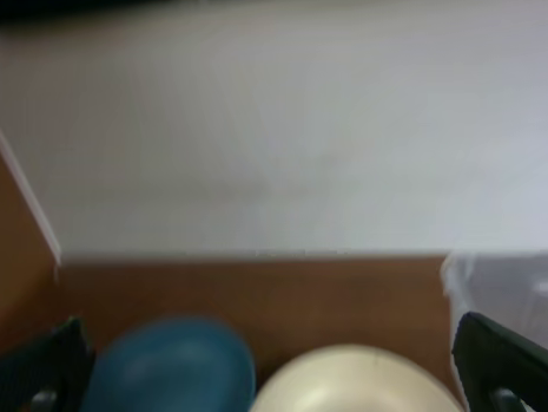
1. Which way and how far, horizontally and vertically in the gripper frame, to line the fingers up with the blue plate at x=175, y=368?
It's 12.9 cm to the left and 33.0 cm down in the gripper's frame.
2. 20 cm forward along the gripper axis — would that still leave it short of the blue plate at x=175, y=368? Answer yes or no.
yes
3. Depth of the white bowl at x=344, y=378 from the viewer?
Close to 41.8 cm.
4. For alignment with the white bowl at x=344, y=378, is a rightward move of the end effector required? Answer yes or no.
yes
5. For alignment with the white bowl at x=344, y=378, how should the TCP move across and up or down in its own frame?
To center the white bowl at x=344, y=378 on the tool axis, the gripper moves 7.4 cm to the right and 28.6 cm down.
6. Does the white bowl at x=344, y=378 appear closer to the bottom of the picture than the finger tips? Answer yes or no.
Yes.
